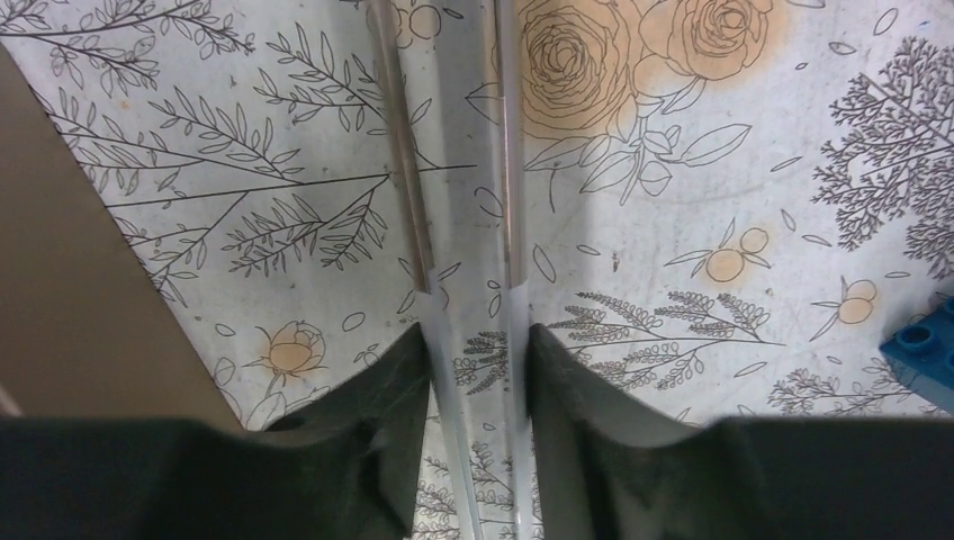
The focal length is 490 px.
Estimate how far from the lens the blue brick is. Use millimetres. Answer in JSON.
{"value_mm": 146}
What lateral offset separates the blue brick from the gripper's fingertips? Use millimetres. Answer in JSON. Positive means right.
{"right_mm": 134}
